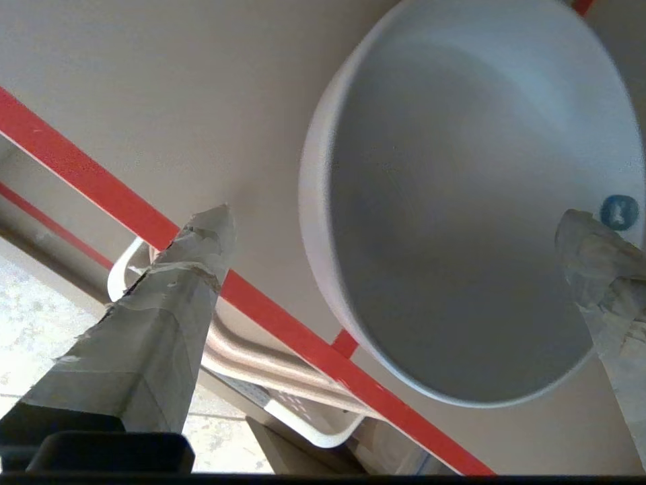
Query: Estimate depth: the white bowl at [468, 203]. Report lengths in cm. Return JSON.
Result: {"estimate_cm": 15.6}
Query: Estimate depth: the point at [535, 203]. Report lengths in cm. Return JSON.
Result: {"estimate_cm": 15.1}
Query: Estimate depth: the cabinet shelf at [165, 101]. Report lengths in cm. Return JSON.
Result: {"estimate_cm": 13.6}
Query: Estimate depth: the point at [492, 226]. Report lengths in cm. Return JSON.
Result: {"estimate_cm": 15.4}
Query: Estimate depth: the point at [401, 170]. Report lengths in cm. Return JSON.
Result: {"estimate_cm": 15.2}
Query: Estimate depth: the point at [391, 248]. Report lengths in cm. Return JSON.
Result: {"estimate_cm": 15.4}
